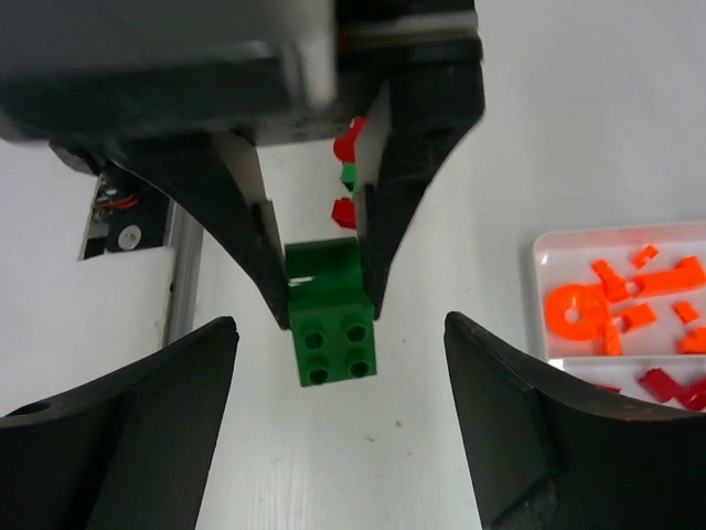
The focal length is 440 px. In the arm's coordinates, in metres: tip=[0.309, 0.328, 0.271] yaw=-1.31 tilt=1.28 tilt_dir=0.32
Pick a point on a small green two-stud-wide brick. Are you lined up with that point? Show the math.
Small green two-stud-wide brick: at (332, 311)
Where the gripper would land if lowered vertically: (339, 324)
Gap right in the image ≈ -0.006 m
Gap up in the image ≈ 0.009 m
Image right, in the arm's axes = (cos(yaw), sin(yaw)) = (cos(-1.31), sin(-1.31)) = (0.258, -0.966)
Image up, in the arm's axes = (-sin(yaw), cos(yaw)) = (0.966, 0.258)
Move = gap right * image right + gap up * image up = -0.006 * (0.258, -0.966) + 0.009 * (0.966, 0.258) = (0.007, 0.008) m
New position = tip + move = (0.309, 0.328) + (0.007, 0.008) = (0.316, 0.336) m
Length of the move = sqrt(0.007^2 + 0.008^2) = 0.011 m
Lined up (within 0.02 m)? 0.011 < 0.02, so yes
